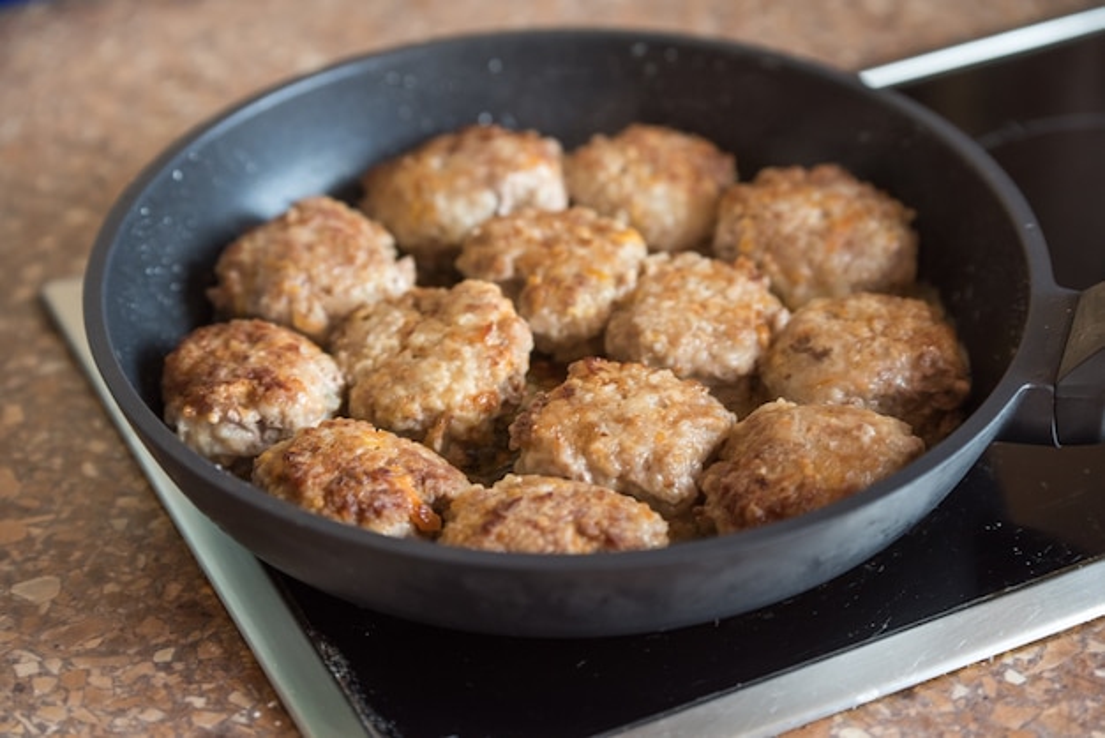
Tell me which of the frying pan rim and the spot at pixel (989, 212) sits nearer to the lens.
frying pan rim
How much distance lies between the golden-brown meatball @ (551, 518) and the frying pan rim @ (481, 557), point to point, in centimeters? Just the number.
4.1
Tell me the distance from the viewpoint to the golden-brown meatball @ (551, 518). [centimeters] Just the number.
63.7
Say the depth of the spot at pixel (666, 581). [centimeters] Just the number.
60.3
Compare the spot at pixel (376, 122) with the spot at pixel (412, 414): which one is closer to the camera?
spot at pixel (412, 414)
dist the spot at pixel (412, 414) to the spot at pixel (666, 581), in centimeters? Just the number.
12.9
